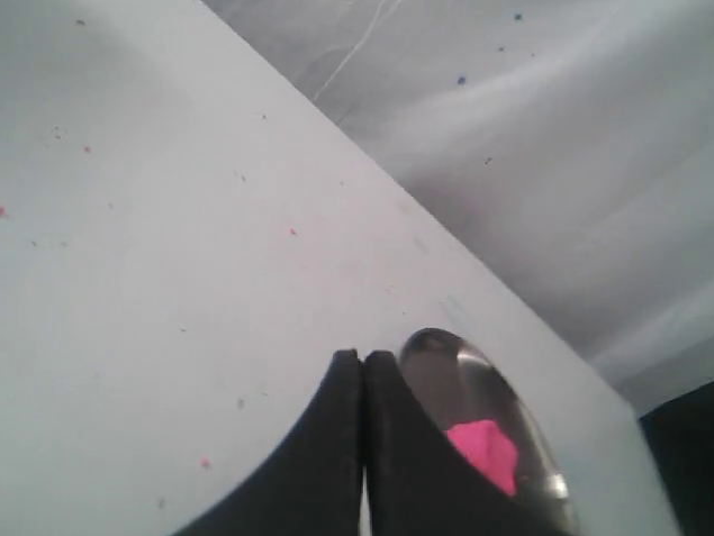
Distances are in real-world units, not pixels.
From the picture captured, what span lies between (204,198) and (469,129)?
47.0 cm

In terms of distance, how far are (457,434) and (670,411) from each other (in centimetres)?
69.3

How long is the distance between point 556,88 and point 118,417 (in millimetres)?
676

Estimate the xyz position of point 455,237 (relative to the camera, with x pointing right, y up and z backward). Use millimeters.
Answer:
(156, 48, -873)

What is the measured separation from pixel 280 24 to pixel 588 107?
1.409ft

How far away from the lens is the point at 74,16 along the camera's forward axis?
46.0 cm

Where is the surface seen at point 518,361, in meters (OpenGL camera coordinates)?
(0.209, -0.120, -0.725)

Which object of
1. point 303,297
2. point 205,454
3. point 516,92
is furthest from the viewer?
point 516,92

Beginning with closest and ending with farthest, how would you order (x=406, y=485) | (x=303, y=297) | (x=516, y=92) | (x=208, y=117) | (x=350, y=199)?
1. (x=406, y=485)
2. (x=303, y=297)
3. (x=208, y=117)
4. (x=350, y=199)
5. (x=516, y=92)

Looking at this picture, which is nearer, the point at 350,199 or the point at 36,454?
the point at 36,454

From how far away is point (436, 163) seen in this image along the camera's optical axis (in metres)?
0.813

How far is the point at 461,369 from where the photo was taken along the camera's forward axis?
55.3 centimetres

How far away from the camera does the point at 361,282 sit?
1.765 feet

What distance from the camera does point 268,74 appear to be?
2.337 feet

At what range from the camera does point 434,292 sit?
2.160 ft

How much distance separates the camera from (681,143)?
2.463 feet

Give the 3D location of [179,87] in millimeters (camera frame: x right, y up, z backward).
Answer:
(-166, 169, -514)

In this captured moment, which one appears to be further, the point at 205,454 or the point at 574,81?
the point at 574,81

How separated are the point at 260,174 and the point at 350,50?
0.316 metres

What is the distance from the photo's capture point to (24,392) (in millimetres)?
246

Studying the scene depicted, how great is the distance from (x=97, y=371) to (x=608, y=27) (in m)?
0.699

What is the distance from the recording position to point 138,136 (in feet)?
1.374

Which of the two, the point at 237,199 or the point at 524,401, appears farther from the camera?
the point at 524,401
